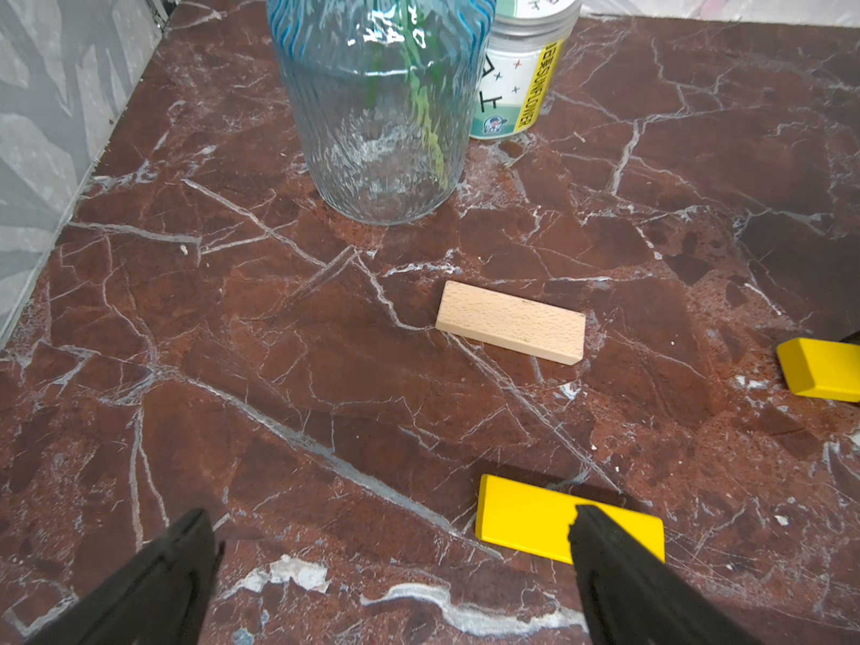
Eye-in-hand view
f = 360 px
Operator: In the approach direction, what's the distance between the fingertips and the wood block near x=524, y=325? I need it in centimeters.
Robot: approximately 13.8 cm
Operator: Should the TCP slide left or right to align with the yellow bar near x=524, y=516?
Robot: right
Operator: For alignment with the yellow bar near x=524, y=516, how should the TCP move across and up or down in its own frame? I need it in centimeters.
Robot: 6.8 cm to the right and 8.0 cm down
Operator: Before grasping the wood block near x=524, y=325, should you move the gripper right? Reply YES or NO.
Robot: YES
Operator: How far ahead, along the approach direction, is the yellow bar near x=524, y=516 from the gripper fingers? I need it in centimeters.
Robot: approximately 6.1 cm
